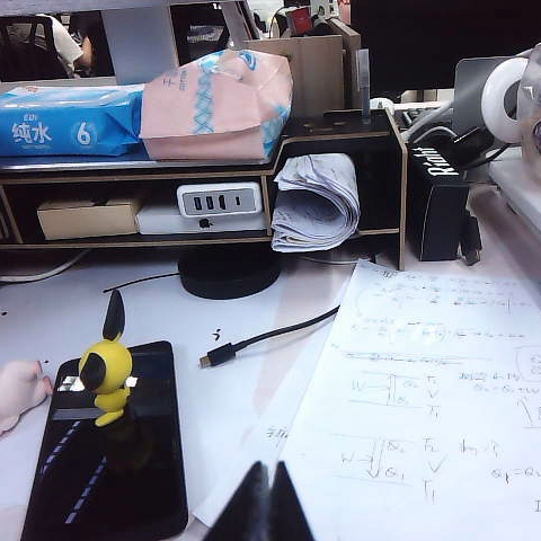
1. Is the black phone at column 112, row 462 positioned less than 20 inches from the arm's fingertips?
Yes
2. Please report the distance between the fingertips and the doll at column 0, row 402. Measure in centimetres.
31.0
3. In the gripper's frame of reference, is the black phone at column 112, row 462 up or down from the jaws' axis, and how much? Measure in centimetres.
16.5 down
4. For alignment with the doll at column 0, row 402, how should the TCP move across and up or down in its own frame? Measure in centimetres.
20.0 to the left, 16.4 down
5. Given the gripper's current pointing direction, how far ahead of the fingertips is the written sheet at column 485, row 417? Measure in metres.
0.166
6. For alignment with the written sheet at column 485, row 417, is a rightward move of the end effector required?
Yes
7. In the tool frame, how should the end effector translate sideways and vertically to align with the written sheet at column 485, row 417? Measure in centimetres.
10.8 to the right, 16.6 down
